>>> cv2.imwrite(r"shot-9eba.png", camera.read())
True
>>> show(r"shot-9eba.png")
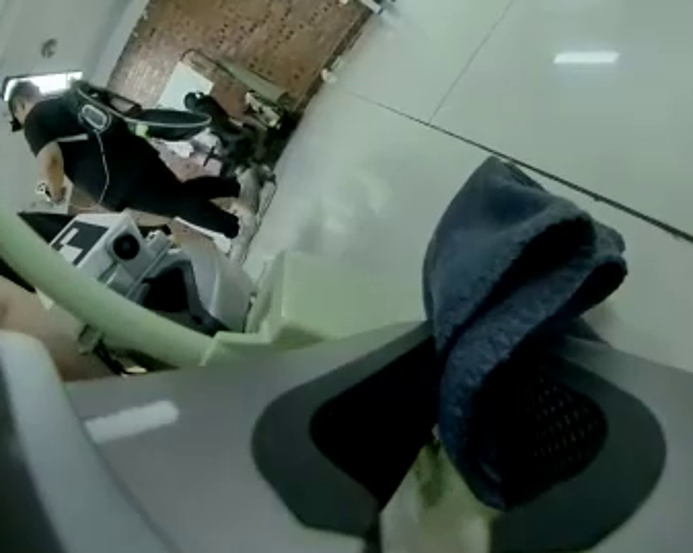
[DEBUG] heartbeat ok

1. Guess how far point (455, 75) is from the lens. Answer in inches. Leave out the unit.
12.0
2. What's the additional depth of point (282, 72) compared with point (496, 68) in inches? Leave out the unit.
124.5
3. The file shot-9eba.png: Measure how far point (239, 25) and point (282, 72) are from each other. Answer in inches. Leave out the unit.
30.6
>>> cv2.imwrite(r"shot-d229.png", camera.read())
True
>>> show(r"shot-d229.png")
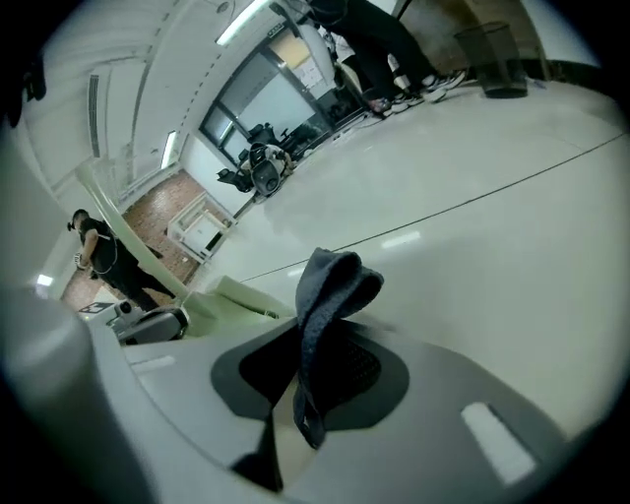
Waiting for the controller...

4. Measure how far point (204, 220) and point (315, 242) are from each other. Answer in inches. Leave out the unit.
165.7
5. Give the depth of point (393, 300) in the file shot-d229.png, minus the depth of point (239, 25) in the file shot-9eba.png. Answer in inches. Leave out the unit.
-114.8
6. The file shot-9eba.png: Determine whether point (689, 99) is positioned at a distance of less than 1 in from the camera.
Nope.
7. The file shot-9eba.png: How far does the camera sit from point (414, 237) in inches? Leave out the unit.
10.9
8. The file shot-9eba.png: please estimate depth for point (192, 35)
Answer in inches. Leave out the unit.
121.5
